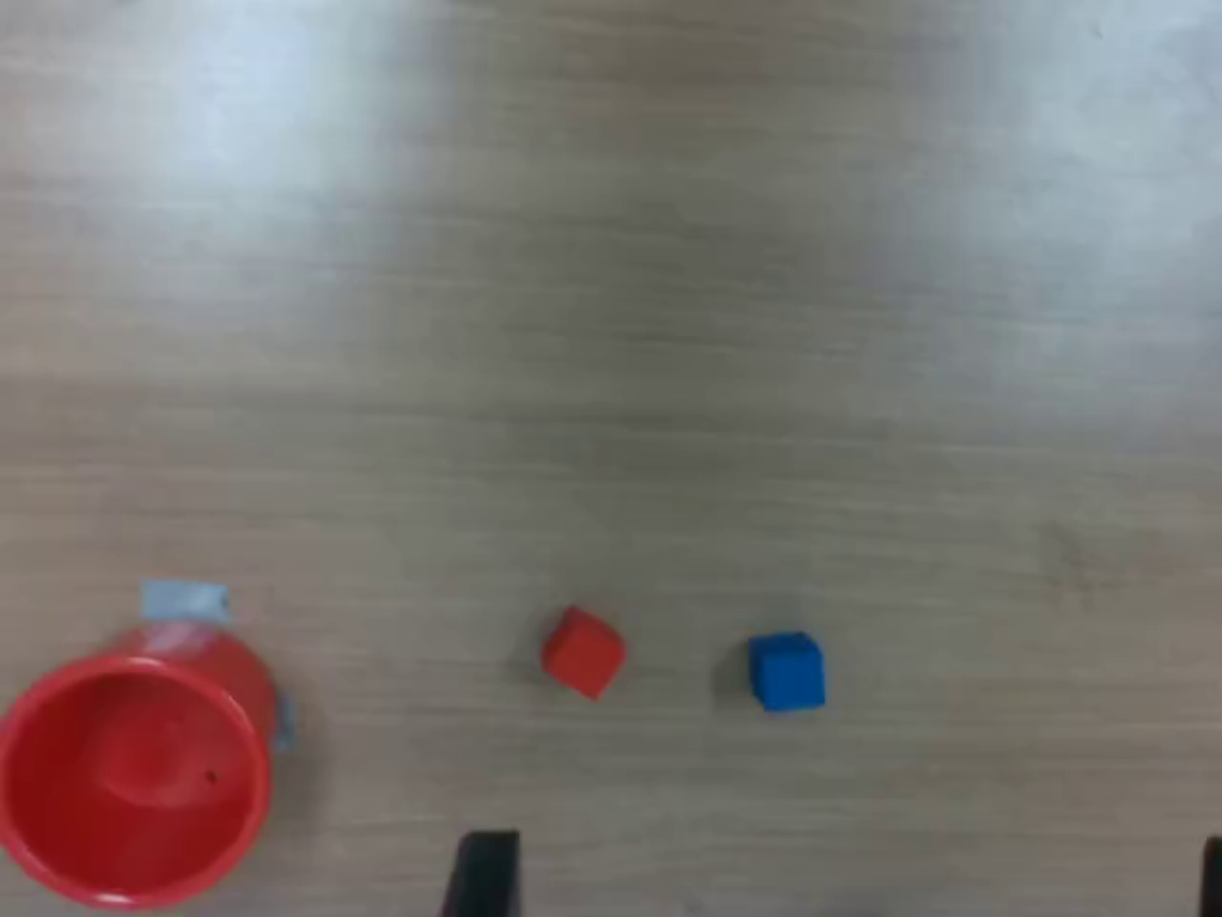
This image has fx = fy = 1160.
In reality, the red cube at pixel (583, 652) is 3 cm wide.
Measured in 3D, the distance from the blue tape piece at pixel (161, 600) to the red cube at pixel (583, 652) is 17 cm.
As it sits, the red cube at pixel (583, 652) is 3 cm tall.
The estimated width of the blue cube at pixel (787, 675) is 3 cm.
